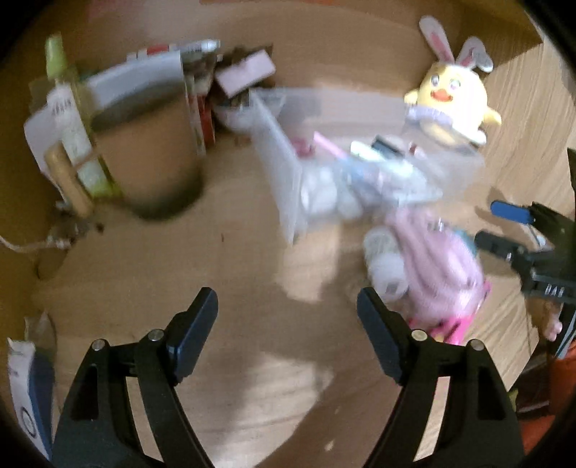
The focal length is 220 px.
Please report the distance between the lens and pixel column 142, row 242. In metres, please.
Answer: The camera sees pixel column 142, row 242 at a depth of 0.178 metres.
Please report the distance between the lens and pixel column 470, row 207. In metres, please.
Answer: The camera sees pixel column 470, row 207 at a depth of 0.234 metres.
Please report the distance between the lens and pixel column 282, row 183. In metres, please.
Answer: The camera sees pixel column 282, row 183 at a depth of 0.162 metres.
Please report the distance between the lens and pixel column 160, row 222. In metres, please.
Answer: The camera sees pixel column 160, row 222 at a depth of 0.193 metres.
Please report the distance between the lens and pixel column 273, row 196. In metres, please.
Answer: The camera sees pixel column 273, row 196 at a depth of 0.211 metres.
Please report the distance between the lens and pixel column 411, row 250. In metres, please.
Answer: The camera sees pixel column 411, row 250 at a depth of 0.146 metres.
